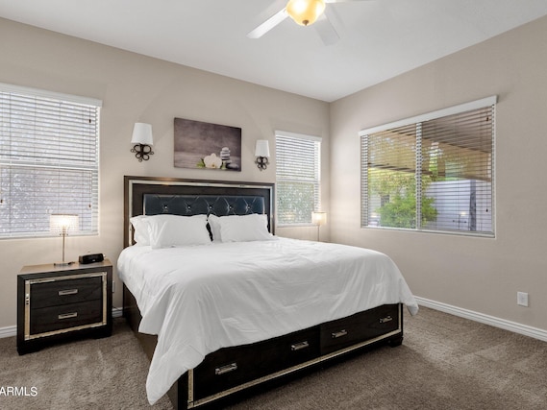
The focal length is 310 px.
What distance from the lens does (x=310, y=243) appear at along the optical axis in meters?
3.35

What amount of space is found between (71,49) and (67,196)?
1510mm

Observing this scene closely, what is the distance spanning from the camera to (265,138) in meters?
4.60

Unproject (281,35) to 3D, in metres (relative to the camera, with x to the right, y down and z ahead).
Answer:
(0.08, -1.73, 3.19)

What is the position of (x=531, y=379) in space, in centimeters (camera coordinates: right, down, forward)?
(179, 122, 217)

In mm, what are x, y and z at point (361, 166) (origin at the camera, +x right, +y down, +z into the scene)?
(1327, -577, 4708)

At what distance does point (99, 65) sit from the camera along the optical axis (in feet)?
11.1

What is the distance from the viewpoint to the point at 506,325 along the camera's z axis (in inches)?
122

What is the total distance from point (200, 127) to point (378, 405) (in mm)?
3417

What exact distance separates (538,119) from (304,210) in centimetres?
303

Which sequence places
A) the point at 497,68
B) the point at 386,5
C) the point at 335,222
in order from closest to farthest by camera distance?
the point at 386,5, the point at 497,68, the point at 335,222

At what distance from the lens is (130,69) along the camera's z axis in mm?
3561

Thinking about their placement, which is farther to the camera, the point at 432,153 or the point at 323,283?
the point at 432,153

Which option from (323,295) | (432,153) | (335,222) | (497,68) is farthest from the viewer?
(335,222)

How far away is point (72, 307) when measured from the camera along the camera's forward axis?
2.73m

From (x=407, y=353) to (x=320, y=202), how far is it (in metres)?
2.93

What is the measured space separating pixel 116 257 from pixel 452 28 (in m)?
4.19

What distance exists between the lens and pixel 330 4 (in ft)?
8.74

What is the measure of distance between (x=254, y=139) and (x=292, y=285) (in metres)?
2.80

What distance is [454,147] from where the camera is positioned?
3601 millimetres

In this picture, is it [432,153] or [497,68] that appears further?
[432,153]

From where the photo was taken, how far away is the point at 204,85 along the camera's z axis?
405 centimetres

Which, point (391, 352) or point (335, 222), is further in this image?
point (335, 222)
